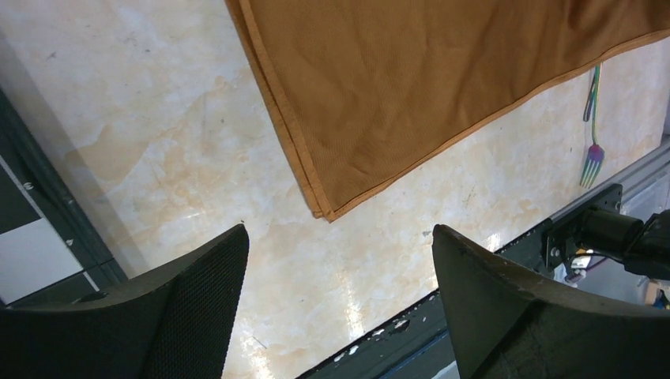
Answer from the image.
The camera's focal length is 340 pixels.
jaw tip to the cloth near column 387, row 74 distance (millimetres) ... 179
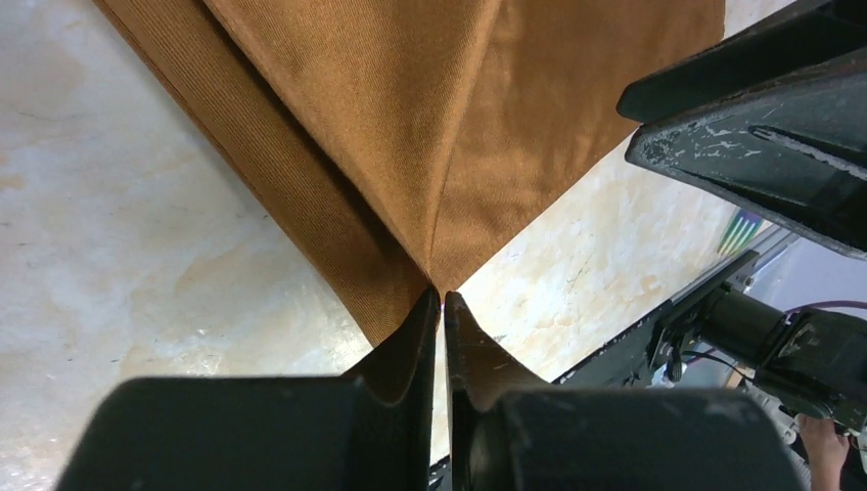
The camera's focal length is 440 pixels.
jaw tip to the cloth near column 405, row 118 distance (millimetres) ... 61
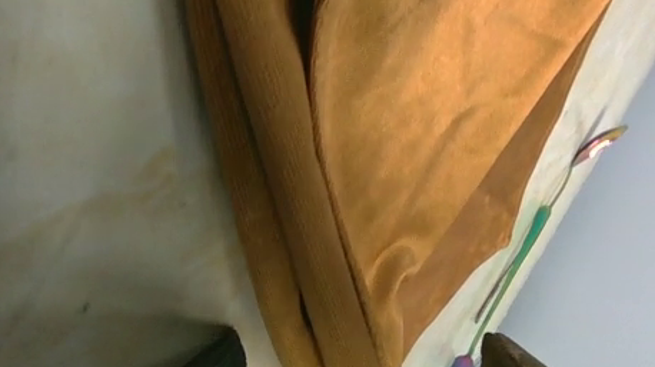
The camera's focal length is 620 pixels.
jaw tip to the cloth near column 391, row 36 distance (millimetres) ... 71
